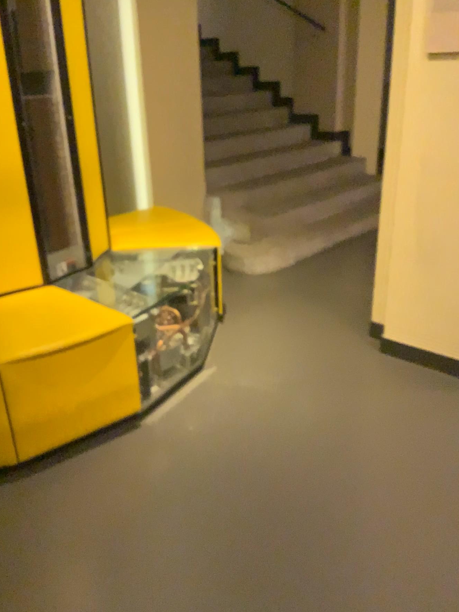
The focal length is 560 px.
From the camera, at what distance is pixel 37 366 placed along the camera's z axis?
1.96 metres

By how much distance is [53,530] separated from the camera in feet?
6.03

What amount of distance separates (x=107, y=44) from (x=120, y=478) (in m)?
2.82

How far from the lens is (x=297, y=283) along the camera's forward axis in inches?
149

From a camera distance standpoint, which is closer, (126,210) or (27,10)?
(27,10)

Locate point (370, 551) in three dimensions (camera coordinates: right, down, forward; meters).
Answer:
(0.43, 0.75, 1.73)

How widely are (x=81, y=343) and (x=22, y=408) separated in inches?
12.1

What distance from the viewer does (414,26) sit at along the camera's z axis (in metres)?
2.26

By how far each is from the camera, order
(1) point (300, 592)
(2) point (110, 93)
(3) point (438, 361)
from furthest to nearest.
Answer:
(2) point (110, 93)
(3) point (438, 361)
(1) point (300, 592)

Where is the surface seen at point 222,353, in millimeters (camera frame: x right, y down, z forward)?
(-38, 248, 2926)

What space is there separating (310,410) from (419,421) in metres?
0.45

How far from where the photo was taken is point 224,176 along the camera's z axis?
4.79 meters

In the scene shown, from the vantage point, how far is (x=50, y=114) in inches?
93.9

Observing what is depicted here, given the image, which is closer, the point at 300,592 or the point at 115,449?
the point at 300,592

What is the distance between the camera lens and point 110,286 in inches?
103

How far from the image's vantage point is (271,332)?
313 centimetres

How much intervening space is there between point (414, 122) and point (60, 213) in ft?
5.27

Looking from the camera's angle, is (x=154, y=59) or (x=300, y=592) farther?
(x=154, y=59)

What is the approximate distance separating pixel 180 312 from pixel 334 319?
981mm

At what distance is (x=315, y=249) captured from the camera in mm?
4337

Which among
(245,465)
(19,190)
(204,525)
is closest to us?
(204,525)

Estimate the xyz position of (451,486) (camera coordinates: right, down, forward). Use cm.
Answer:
(78, 63, 199)

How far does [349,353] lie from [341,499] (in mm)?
1065
